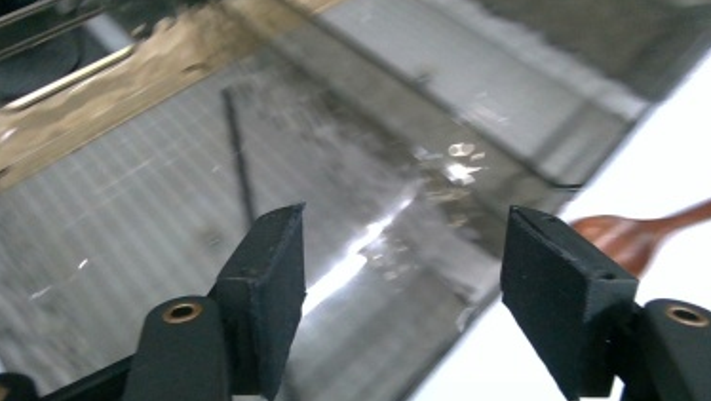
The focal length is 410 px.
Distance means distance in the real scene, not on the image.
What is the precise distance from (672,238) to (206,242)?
0.881 feet

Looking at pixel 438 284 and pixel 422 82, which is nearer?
pixel 438 284

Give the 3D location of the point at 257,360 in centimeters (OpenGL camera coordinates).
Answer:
(-1.7, -2.8, -7.3)

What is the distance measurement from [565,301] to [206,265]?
0.193 meters

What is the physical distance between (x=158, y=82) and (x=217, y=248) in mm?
137

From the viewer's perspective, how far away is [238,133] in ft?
0.889

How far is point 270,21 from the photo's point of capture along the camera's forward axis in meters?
0.239

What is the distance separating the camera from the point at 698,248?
0.230 metres

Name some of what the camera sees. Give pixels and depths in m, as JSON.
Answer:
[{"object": "black chopstick", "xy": [240, 162], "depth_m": 0.259}]

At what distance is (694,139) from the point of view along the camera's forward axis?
0.271 metres

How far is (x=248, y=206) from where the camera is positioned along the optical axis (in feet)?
0.799

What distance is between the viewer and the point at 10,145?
0.255 metres

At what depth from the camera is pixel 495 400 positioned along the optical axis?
0.190m

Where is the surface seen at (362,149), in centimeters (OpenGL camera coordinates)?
(0.4, 2.6, -21.3)

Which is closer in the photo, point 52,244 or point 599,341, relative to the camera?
point 599,341

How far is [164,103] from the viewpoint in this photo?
0.285 meters

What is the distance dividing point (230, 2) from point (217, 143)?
83 mm

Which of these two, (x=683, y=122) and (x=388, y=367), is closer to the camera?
(x=388, y=367)
